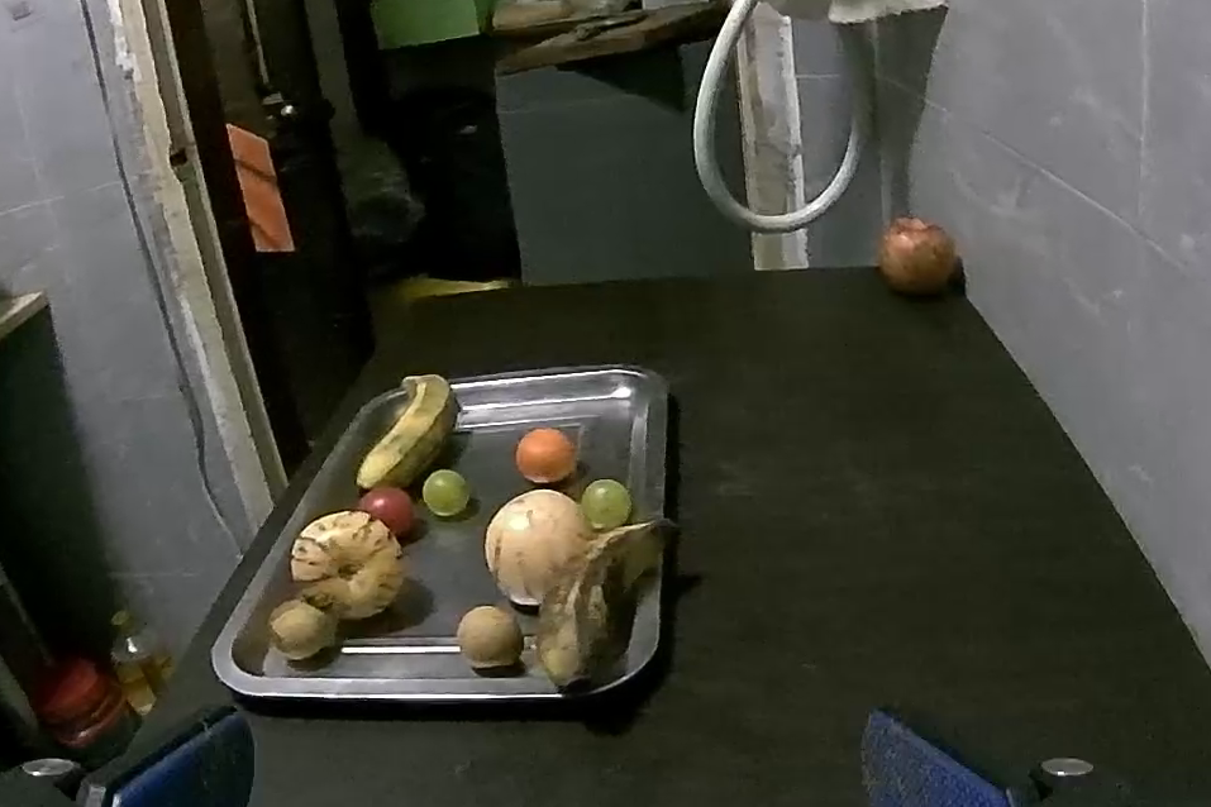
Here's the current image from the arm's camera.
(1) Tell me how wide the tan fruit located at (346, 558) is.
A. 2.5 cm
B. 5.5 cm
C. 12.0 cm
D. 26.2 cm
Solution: B
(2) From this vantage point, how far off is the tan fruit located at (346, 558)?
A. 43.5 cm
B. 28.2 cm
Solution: A
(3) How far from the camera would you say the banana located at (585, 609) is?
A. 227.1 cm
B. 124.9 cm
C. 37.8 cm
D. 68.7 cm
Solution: C
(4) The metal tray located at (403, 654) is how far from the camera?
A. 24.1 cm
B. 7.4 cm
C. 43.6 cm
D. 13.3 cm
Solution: C
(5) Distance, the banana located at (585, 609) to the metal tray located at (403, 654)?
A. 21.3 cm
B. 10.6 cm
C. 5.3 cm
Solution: B
